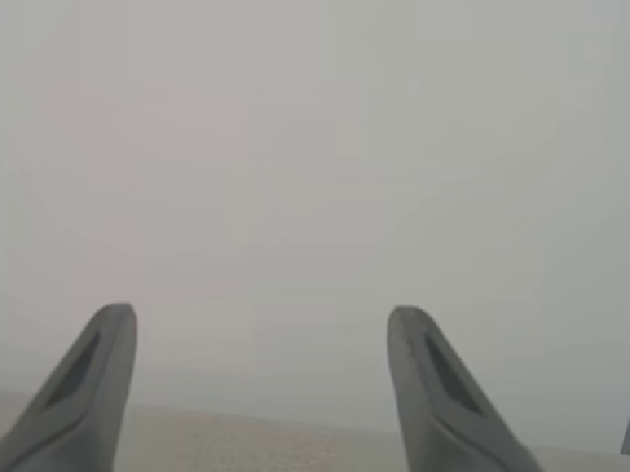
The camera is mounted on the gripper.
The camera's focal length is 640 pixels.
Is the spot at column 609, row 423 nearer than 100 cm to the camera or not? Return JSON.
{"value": true}
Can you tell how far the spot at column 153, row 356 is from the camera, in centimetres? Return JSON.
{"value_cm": 64.3}
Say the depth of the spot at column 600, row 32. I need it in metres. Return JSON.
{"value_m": 0.513}
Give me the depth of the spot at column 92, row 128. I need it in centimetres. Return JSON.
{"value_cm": 56.7}
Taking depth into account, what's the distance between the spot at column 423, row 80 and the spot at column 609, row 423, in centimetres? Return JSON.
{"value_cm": 37.4}
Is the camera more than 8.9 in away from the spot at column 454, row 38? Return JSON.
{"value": true}
